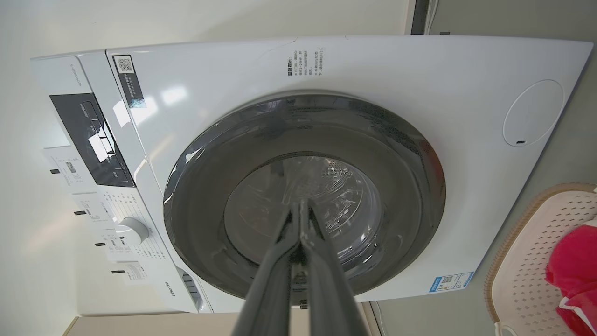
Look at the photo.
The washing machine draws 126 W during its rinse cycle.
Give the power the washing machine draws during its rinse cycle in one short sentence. It draws 126 W during its rinse cycle.
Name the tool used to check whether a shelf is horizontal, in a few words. A spirit level
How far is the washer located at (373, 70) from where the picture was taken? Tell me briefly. 27.8cm.
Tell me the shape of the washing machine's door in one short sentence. The door is round.
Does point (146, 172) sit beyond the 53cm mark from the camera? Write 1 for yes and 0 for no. 0
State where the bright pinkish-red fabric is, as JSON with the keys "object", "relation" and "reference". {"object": "pinkish-red fabric", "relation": "in", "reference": "pale basket"}
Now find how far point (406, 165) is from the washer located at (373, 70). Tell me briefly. Around 12.5cm.
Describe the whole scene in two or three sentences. A white front-loading washing machine appears turned on its side in the image, with its dark-rimmed door closed and its control panel at the left. A pale basket holding bright pinkish-red fabric is at the lower right. Dark gripper fingers reach in from the bottom edge.
